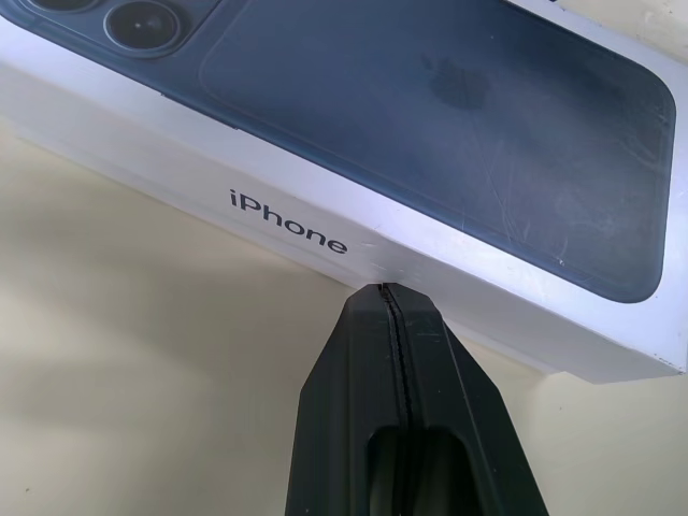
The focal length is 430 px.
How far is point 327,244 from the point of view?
92 millimetres

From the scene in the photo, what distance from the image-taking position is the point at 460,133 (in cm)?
9.2

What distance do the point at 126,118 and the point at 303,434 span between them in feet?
0.215

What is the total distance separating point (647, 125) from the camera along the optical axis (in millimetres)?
102

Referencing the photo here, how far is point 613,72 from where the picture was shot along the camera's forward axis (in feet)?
0.353

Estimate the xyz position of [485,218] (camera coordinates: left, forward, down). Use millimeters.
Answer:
(-29, 85, -8)

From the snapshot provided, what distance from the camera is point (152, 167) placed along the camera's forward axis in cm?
9.1

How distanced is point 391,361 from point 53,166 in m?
0.105

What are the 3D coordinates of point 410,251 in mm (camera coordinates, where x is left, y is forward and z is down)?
(-13, 81, -2)

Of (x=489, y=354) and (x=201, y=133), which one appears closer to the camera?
(x=201, y=133)

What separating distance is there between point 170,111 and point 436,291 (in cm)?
6.5

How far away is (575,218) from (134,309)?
0.340ft

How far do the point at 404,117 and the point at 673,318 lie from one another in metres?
0.068

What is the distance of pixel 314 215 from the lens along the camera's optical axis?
0.083 metres

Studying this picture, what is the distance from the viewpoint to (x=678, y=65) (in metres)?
0.114

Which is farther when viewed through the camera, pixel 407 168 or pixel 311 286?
pixel 311 286

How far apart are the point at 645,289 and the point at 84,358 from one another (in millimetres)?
123

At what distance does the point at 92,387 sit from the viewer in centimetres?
9.7

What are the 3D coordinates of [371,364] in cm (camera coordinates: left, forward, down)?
(-0.4, 6.7, 1.6)

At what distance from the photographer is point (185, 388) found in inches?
3.92
